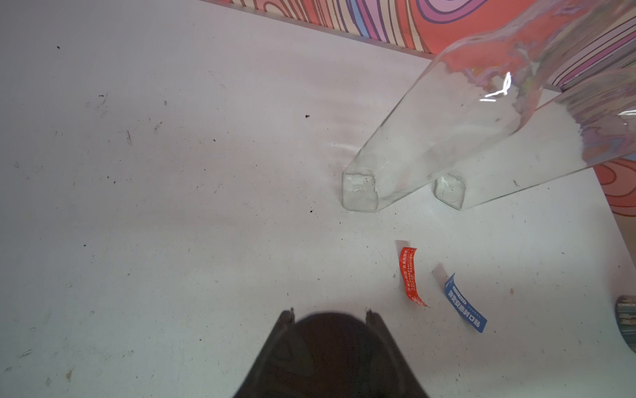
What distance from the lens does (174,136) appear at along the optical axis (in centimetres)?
27.1

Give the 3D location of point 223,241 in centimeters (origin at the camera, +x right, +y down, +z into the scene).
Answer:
(-9.9, 4.1, 25.3)

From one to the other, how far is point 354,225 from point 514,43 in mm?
217

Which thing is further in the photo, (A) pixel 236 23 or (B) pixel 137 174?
(A) pixel 236 23

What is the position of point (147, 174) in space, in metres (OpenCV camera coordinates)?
(-0.178, -0.025, 0.254)

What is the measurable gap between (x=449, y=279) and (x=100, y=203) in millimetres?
394

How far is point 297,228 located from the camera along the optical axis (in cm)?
27.7

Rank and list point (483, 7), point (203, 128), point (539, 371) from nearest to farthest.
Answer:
point (203, 128) → point (539, 371) → point (483, 7)

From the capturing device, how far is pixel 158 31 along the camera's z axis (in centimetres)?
30.2

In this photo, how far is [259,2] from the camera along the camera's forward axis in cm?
36.7

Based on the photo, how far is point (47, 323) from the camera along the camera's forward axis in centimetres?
20.3

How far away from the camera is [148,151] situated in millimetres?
260

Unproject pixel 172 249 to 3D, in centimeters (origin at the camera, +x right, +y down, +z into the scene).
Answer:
(-14.3, 4.6, 24.0)

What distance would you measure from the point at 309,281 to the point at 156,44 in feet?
1.079

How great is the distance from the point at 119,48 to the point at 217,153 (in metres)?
0.167

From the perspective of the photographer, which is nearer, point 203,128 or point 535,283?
point 203,128

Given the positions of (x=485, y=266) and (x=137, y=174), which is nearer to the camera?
(x=137, y=174)

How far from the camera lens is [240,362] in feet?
0.746

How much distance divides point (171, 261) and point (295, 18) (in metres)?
0.387

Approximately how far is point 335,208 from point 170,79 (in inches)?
9.82

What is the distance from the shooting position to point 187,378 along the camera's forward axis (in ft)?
0.706

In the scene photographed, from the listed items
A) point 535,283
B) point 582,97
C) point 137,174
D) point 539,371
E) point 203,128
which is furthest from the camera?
point 535,283

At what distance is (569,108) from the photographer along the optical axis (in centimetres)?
19.4
